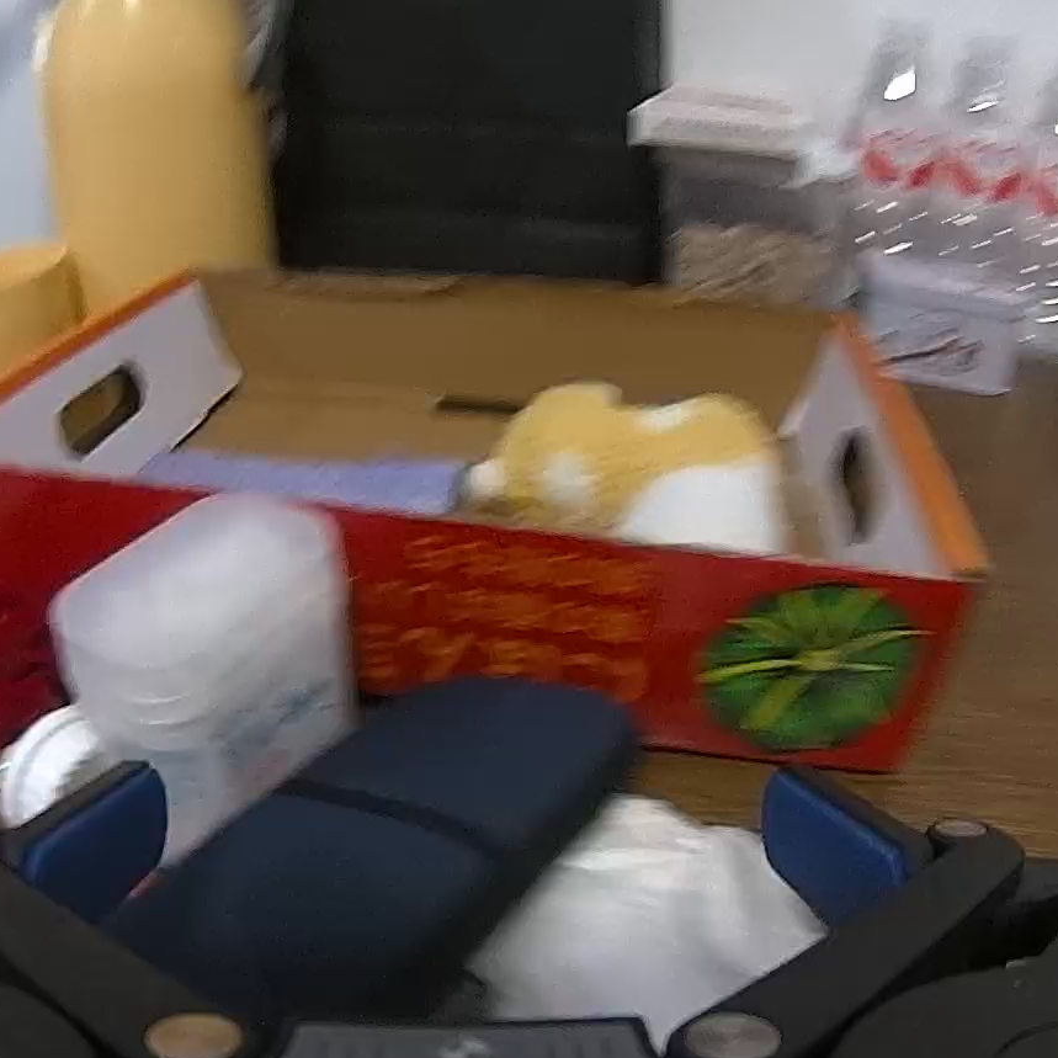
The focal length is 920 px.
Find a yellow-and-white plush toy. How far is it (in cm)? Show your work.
Location: (584, 462)
Endpoints: (498, 450), (779, 478)
Span in the image = √((779 − 498)² + (478 − 450)²) = 282 px
Actual span ≈ 10.4 cm
Distance = focal length × actual span ÷ span in the image = 920 × 10.4 ÷ 282 = 33.9 cm
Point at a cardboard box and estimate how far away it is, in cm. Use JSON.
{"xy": [817, 657], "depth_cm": 22.7}
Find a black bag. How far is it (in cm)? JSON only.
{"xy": [474, 46], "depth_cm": 52.2}
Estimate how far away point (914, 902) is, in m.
0.072
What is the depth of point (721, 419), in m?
0.314
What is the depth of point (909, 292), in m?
0.490
